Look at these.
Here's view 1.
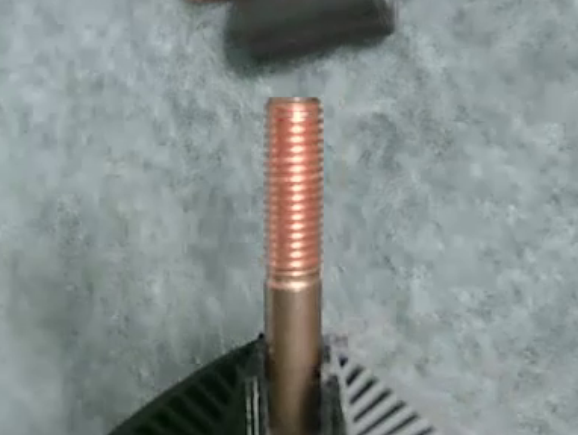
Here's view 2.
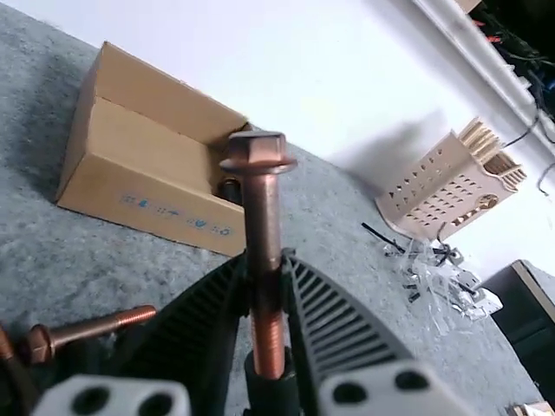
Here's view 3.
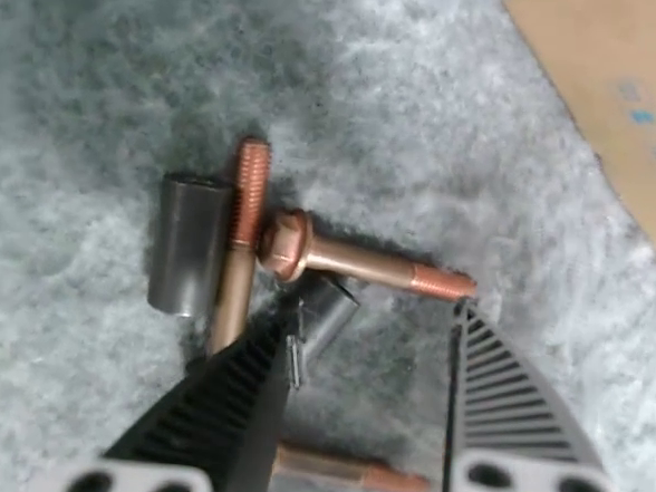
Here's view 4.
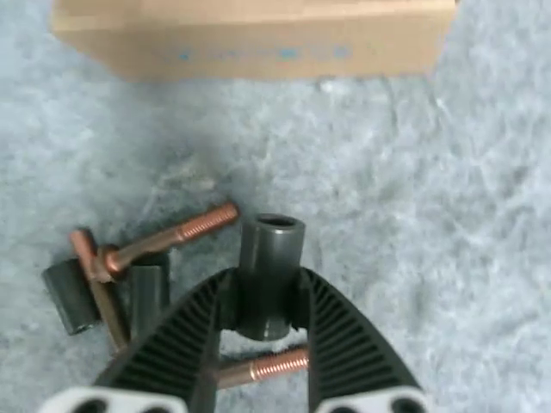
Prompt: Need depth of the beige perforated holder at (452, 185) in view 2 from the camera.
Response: About 63 cm from the camera.

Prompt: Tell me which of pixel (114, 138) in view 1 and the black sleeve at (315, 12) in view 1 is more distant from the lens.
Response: The farther one is pixel (114, 138) in view 1.

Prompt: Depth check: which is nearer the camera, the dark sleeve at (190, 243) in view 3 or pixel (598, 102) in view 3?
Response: I'd say the dark sleeve at (190, 243) in view 3.

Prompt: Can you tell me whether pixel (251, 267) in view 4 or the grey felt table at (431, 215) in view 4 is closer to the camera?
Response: Pixel (251, 267) in view 4, I think.

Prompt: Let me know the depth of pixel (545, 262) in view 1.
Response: Approximately 16 cm.

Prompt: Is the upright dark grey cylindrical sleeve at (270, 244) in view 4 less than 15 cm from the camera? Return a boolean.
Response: True

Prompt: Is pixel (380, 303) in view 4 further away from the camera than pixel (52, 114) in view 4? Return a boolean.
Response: False

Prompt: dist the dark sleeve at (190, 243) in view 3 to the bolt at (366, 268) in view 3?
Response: Around 5 cm, point to point.

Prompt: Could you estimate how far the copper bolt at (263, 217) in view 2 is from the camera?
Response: The camera is 10 cm from the copper bolt at (263, 217) in view 2.

